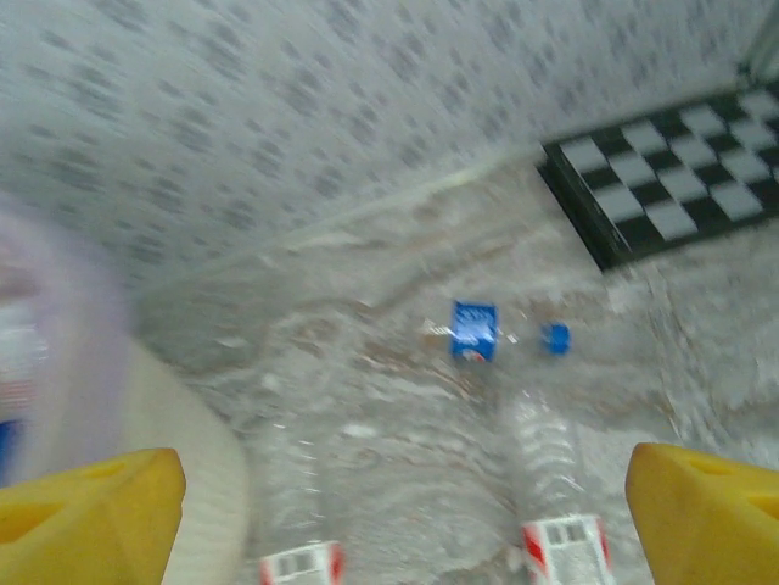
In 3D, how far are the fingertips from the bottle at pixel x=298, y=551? About 32.6 cm straight-line.
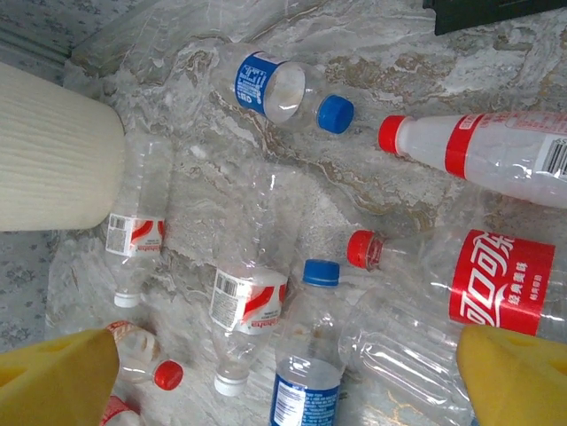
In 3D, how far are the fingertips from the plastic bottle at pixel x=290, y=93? About 25.8 cm straight-line.
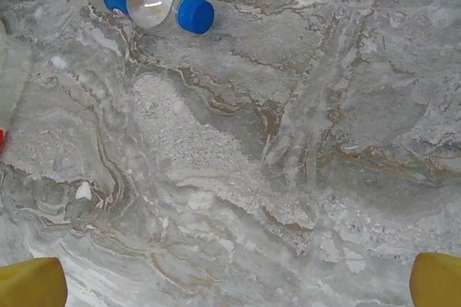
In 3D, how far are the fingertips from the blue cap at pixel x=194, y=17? About 25.2 cm straight-line.
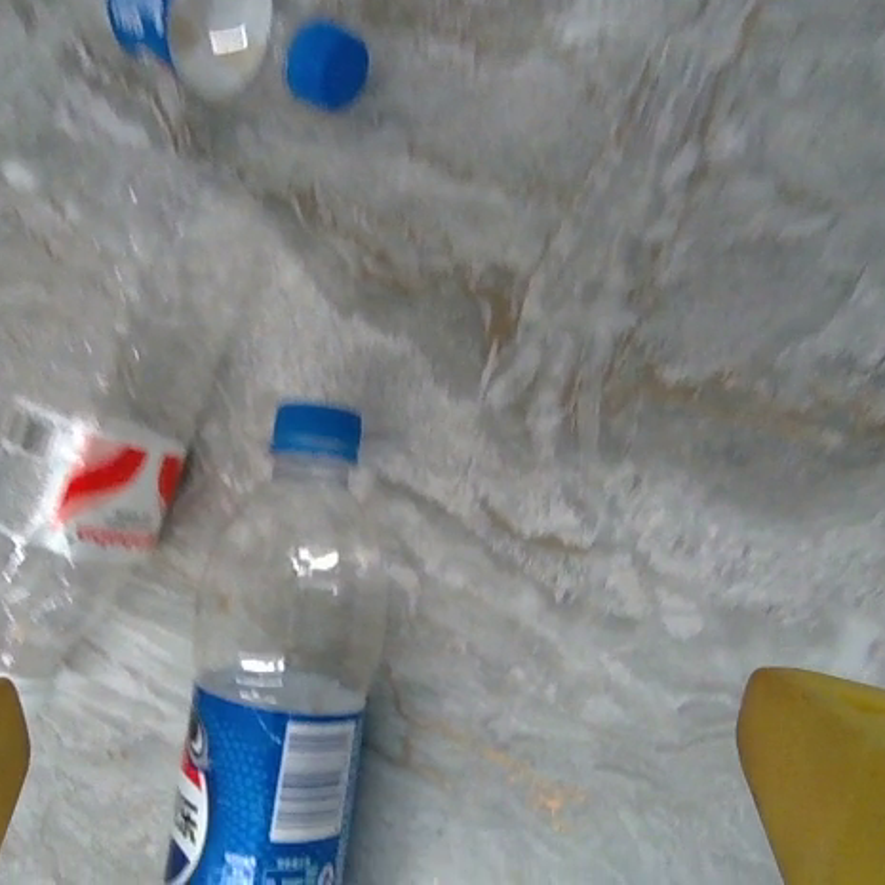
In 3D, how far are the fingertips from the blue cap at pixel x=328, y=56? About 25.1 cm straight-line.
